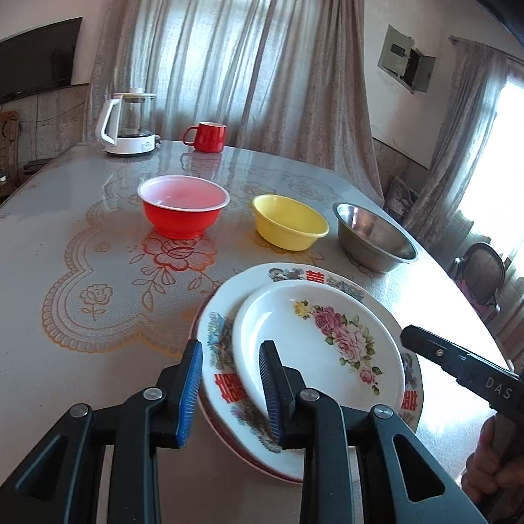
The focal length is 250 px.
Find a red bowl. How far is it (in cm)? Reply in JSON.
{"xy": [169, 197], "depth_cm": 32.5}
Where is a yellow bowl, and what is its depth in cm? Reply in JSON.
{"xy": [297, 219], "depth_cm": 37.7}
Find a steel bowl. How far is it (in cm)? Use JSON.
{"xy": [393, 242], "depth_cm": 38.5}
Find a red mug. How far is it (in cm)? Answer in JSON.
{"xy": [210, 133], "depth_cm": 60.8}
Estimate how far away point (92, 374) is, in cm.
15.7
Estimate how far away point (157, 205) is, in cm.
25.2
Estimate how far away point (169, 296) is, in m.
0.232
